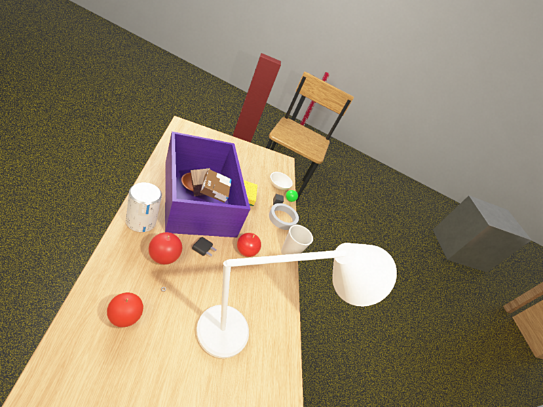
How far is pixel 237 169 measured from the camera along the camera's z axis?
37.32 inches

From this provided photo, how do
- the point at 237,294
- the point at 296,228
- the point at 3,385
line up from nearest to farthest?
the point at 237,294 < the point at 296,228 < the point at 3,385

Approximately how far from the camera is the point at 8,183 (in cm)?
176.5

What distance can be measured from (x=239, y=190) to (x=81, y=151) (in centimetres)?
173.4

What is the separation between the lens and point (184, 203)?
77.4cm

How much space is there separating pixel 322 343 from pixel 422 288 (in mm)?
1103

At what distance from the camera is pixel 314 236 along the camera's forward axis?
240.4 cm

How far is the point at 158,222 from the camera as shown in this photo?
33.48 inches

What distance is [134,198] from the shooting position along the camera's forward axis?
0.74m

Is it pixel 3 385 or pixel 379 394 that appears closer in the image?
pixel 3 385

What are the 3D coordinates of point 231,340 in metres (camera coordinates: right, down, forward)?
(-0.085, 0.292, 0.679)

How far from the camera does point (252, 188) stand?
106.1 centimetres

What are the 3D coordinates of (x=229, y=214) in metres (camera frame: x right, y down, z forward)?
(-0.112, 0.030, 0.838)

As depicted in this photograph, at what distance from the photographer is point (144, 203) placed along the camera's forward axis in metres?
0.74

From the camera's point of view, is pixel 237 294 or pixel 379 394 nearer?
pixel 237 294

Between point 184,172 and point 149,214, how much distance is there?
11.32 inches

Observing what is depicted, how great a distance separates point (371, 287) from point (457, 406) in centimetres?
183.7

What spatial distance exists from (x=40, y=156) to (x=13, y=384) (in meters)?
1.35

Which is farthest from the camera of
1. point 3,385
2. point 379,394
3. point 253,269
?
point 379,394

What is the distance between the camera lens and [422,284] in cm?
247.0

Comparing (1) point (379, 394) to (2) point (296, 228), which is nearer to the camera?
(2) point (296, 228)

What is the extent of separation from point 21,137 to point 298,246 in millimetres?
2111

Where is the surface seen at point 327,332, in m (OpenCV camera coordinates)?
(0.325, 0.747, 1.844)
